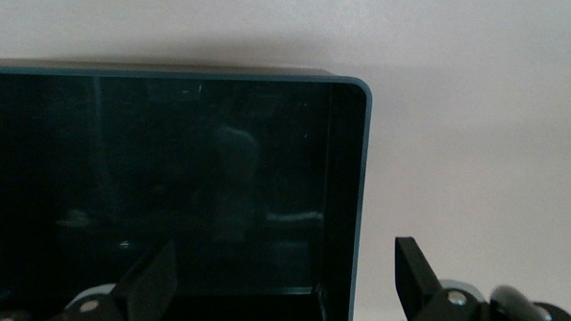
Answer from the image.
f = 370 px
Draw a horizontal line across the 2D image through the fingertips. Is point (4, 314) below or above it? Below.
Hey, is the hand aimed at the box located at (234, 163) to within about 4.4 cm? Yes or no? No.
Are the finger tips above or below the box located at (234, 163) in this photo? Below.
